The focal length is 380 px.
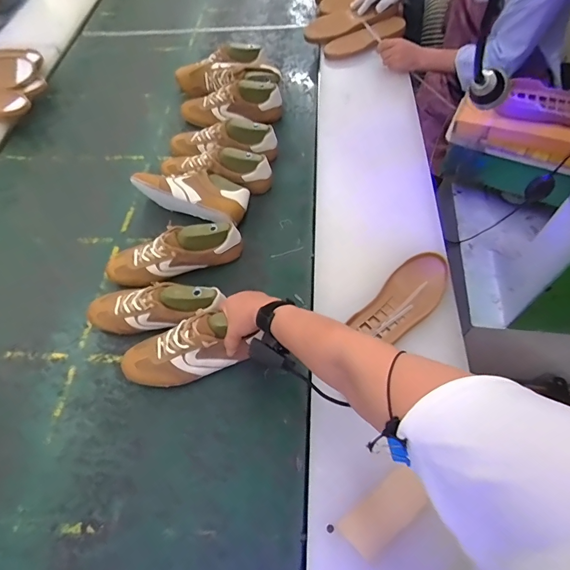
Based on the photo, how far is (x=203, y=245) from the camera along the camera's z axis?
2.418 feet

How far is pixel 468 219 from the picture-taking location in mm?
883

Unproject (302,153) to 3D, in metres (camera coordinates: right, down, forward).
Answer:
(0.045, -0.328, 0.947)

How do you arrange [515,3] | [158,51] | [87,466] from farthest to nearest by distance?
1. [158,51]
2. [515,3]
3. [87,466]

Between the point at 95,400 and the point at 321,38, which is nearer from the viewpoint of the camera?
the point at 95,400

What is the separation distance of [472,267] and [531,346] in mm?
202

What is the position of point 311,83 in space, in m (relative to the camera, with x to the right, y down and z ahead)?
(0.080, -0.609, 1.142)

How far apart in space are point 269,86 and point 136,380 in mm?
803

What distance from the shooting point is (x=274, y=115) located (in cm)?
103.8

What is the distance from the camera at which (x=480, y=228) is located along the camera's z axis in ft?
2.81

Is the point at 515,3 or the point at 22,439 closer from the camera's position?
the point at 22,439

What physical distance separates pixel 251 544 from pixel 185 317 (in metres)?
0.36

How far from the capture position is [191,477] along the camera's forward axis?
0.59 m

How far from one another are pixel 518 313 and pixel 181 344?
606mm

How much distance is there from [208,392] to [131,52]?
1.19m

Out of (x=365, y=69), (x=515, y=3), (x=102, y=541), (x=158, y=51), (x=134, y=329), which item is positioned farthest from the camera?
(x=158, y=51)

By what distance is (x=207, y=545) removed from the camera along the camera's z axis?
0.54 meters

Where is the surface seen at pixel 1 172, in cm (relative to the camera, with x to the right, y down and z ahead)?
(-75.0, -29.9, 100.2)

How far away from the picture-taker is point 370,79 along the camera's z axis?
1.04 metres

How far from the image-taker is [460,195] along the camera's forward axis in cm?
91.6

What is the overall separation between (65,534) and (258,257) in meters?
0.56

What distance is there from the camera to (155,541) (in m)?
0.55

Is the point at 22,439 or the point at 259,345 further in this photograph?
the point at 22,439
